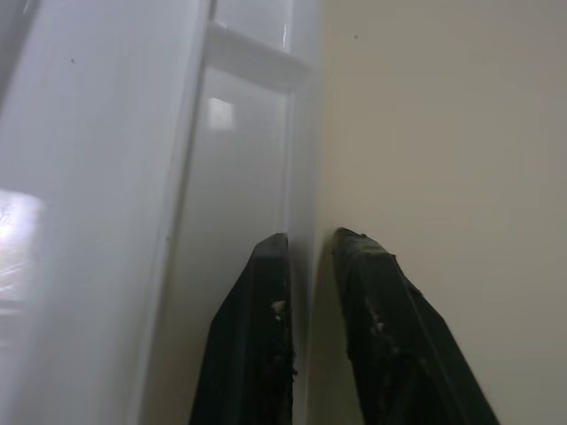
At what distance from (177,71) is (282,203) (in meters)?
0.05

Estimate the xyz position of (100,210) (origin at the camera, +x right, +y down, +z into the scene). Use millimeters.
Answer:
(-45, -1, 86)

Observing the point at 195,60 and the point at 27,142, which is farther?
the point at 195,60

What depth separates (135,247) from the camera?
0.09 m

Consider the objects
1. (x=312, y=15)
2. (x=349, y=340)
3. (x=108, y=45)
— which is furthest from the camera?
(x=312, y=15)

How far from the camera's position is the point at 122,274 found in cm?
8.4

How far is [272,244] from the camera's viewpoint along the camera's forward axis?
0.09m

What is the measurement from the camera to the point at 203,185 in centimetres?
9.9

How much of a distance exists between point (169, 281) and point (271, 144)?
0.05m

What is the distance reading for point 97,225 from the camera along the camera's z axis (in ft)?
0.28

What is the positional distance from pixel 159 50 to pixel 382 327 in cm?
9.8

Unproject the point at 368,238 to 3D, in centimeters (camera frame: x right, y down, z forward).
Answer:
(2.2, 0.6, 9.1)

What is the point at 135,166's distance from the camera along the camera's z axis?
92 millimetres

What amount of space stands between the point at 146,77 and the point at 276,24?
0.05 m

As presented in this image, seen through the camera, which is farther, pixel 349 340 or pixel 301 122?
pixel 301 122

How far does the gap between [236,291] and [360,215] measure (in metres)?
0.05

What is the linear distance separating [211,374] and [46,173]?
6.4cm

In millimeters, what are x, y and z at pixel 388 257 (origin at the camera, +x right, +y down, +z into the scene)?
(24, 10, 79)

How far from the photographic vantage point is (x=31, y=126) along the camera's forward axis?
3.42 inches

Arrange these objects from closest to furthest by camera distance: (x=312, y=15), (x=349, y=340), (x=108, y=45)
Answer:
(x=349, y=340) < (x=108, y=45) < (x=312, y=15)

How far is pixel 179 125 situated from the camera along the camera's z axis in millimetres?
100

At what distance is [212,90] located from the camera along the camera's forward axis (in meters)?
0.11

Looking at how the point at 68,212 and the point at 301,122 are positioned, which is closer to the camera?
the point at 68,212
